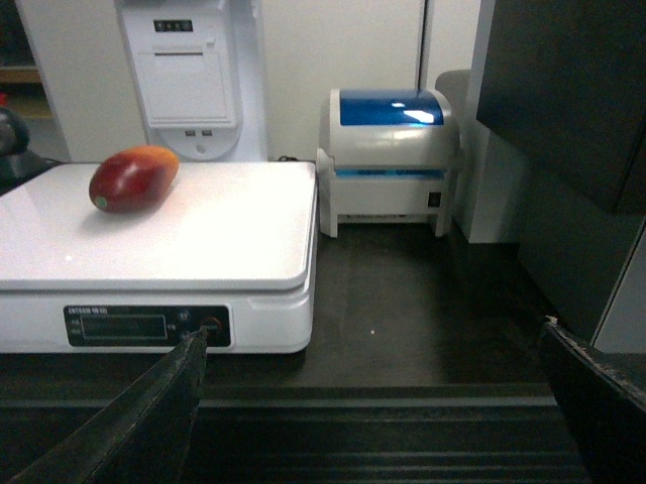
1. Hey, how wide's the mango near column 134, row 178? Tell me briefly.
About 78mm.
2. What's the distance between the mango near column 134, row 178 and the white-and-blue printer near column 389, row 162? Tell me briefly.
Close to 286mm.
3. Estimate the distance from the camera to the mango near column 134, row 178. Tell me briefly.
It's 383mm away.
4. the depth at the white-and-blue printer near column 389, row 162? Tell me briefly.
Maybe 501mm.
